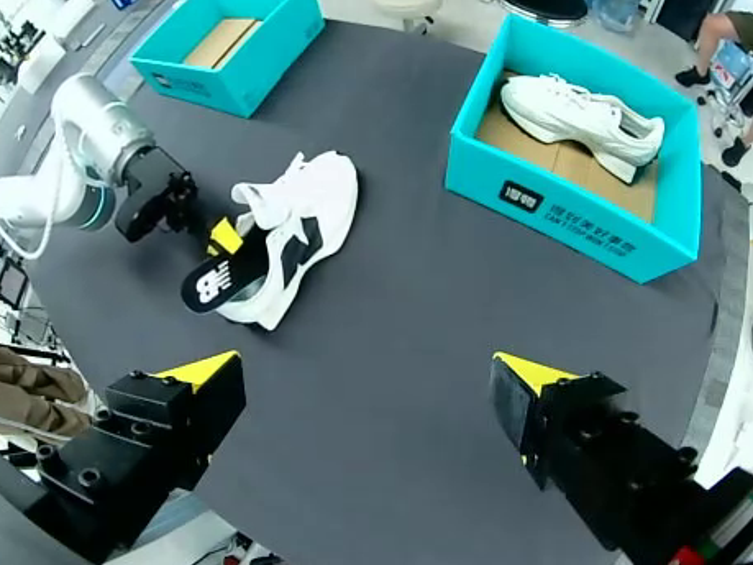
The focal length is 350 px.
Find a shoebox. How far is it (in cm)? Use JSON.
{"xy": [640, 227], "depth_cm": 32.1}
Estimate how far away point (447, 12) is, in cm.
172.8
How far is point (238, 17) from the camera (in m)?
0.763
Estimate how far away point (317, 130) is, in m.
0.592
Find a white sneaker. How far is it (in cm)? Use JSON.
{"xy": [304, 207], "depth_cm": 46.0}
